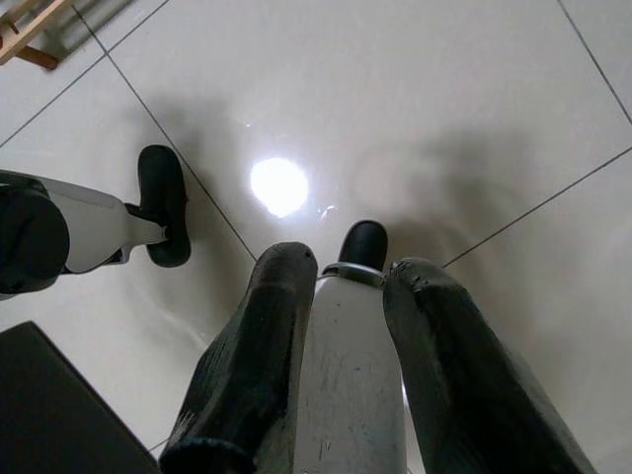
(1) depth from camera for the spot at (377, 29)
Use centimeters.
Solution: 56.7cm.
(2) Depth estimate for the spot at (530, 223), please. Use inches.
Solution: 23.1in.
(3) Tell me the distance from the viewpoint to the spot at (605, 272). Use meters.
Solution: 0.586m.
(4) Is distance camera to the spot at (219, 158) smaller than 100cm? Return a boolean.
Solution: True
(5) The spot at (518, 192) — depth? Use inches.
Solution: 22.9in.
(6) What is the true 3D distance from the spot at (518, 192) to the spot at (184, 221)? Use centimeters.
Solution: 52.3cm.
